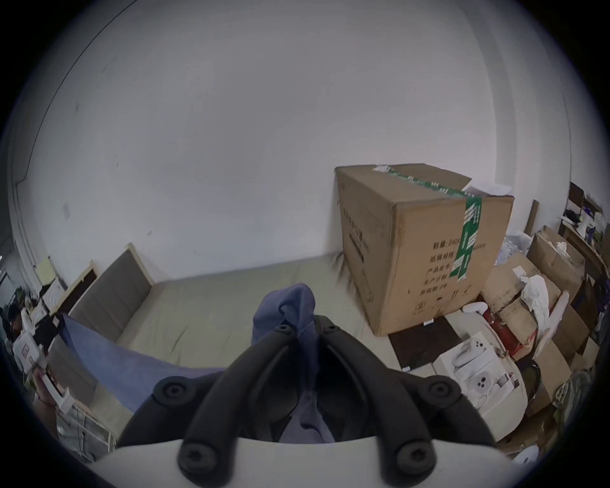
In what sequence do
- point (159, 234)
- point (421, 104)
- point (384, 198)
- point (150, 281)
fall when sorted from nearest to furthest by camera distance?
point (384, 198)
point (421, 104)
point (159, 234)
point (150, 281)

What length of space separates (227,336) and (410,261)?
749 mm

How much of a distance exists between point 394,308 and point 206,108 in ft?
3.934

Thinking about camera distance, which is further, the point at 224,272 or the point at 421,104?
the point at 224,272

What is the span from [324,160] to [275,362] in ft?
3.033

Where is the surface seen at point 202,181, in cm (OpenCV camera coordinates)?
(-55.6, -34.2, 84.4)

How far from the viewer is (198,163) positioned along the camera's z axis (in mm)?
794

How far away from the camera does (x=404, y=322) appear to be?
0.548 m

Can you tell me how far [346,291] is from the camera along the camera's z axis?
2.675ft

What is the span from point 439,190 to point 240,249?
1036 mm

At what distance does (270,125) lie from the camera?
2.445 feet

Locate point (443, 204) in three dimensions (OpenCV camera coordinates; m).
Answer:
(0.327, -0.094, 0.338)

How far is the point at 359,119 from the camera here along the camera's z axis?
746 millimetres

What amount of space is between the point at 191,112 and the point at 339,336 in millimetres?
1106

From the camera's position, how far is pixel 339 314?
710 mm

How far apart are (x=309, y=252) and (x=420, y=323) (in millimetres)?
733

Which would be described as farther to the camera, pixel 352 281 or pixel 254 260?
pixel 254 260

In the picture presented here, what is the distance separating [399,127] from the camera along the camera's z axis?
76.3 centimetres

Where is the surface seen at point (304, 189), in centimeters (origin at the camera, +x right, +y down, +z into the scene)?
(-0.1, -28.8, 92.1)

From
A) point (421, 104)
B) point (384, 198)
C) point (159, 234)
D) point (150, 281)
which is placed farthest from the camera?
point (150, 281)

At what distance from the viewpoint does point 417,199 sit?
0.348 meters

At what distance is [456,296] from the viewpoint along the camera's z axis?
19.93 inches

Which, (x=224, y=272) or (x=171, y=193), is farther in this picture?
(x=224, y=272)
